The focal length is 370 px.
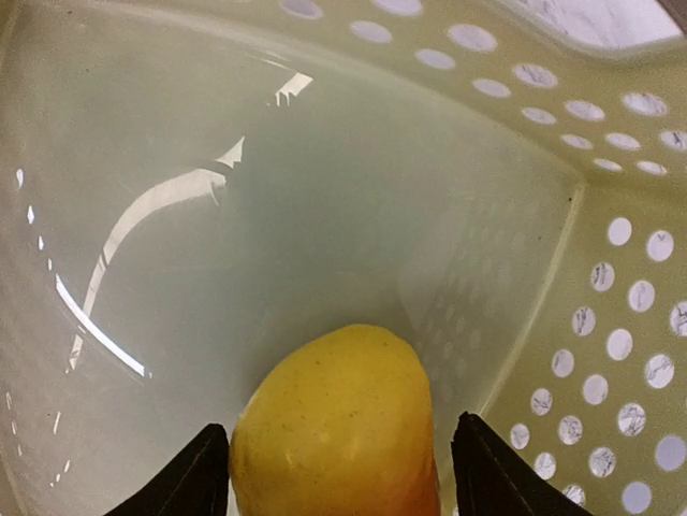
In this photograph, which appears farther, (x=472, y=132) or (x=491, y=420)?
(x=491, y=420)

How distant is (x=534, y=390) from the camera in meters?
0.105

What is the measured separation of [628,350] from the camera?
0.077 metres

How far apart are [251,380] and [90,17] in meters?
0.113

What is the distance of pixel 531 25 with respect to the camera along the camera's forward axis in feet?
0.292

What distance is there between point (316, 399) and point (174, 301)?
4.7cm

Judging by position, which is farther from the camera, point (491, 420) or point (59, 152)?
point (491, 420)

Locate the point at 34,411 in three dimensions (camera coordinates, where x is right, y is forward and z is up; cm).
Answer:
(-11.1, 9.7, -5.7)

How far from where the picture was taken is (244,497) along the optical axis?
76mm

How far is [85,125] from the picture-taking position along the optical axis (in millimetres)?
77

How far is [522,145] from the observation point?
0.320ft

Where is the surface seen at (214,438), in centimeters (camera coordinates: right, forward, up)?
(-3.0, 8.0, -4.5)

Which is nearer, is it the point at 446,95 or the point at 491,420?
the point at 446,95

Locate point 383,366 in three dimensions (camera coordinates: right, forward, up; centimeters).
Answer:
(1.1, 8.3, -2.6)

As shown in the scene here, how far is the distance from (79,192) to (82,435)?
0.291 feet

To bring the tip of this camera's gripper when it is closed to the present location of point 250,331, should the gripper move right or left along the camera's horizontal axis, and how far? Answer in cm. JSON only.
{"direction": "left", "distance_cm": 2.4}

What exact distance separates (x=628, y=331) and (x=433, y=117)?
81mm

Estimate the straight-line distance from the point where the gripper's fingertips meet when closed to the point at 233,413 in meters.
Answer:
0.035

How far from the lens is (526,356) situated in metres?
0.113

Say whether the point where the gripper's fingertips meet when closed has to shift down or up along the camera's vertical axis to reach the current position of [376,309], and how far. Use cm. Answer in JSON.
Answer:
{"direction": "up", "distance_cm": 3.7}

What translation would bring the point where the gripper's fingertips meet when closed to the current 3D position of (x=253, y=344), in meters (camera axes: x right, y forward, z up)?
(-0.024, 0.007, 0.027)

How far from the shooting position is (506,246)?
105 millimetres

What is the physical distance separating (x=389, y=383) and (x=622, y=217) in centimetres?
8.4

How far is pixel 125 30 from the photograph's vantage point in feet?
0.237
